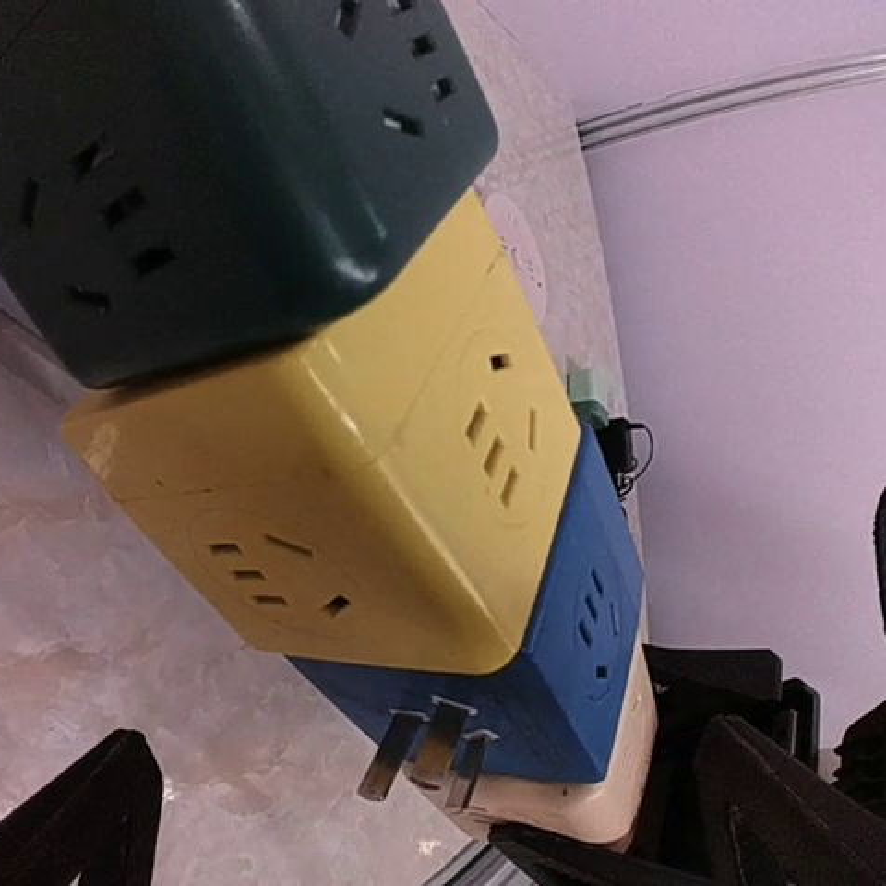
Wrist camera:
Would it be incorrect to say the yellow plastic socket cube located at (355, 484) sits farther from the lens than the blue block located at (549, 706)?

Yes.

Which would survive longer if the image were gradually cropped from the left: the blue block located at (549, 706) or the yellow plastic socket cube located at (355, 484)?

The blue block.

Trimming the picture from its right side, which would disappear sooner: the yellow plastic socket cube located at (355, 484) or the blue block located at (549, 706)?

The blue block.

If this image loads line by line from the top down, which of the yellow plastic socket cube located at (355, 484) or the blue block located at (549, 706) appears on screen first?

The yellow plastic socket cube.

A scanner reads this picture one horizontal line at a time, beginning with the bottom line. Which of the blue block located at (549, 706) or the yellow plastic socket cube located at (355, 484) does it reach first?

The blue block.

